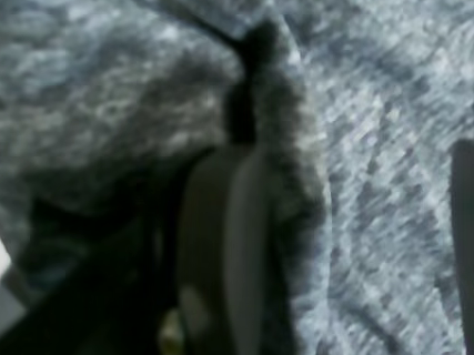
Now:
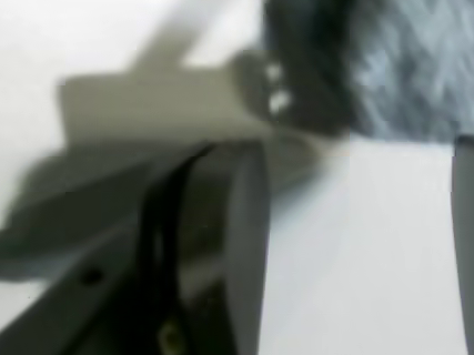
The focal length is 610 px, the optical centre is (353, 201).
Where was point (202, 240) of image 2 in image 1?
on the gripper
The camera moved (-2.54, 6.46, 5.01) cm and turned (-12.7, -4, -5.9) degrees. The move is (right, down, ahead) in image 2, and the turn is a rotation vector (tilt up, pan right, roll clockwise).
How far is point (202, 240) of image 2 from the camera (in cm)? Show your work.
Match in image 1: it moves with the camera, so can't triangulate
Depth ~ 8.2 cm
